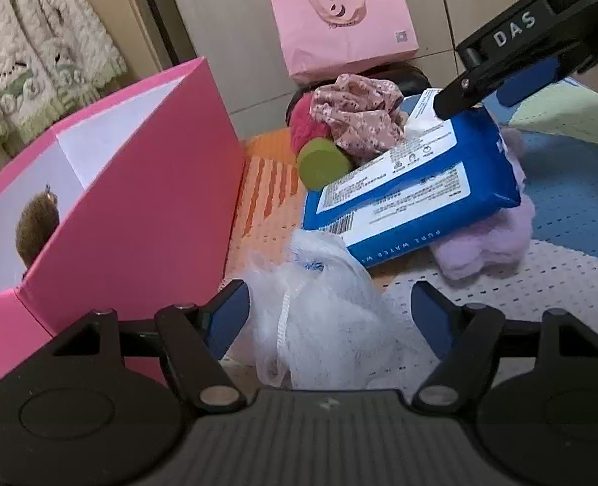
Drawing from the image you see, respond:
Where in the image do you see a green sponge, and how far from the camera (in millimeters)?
[323,164], 248 millimeters

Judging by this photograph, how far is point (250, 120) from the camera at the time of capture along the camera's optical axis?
1025 mm

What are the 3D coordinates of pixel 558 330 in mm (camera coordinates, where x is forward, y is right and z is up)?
(75, 64, -24)

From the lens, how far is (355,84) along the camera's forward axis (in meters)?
0.241

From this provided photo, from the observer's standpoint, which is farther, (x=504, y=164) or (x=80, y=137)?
(x=80, y=137)

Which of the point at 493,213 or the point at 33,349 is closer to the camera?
the point at 33,349

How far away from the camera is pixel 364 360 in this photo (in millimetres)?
133

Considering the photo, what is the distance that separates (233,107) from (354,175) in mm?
885

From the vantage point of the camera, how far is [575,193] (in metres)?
0.182

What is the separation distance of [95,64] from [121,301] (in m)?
1.011

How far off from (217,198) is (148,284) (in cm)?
11.8

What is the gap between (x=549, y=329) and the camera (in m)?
0.076

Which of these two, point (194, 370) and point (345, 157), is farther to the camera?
point (345, 157)

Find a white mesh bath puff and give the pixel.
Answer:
[323, 317]

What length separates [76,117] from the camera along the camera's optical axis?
0.327 meters

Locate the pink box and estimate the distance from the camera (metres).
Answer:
[122,212], 0.143 metres

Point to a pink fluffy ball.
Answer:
(303, 119)

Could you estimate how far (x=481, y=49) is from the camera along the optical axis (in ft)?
0.382

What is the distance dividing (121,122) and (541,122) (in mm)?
391

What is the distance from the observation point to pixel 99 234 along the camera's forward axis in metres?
0.125

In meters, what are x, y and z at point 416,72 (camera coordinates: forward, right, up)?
(0.784, 0.274, 0.399)

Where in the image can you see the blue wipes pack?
(418, 192)
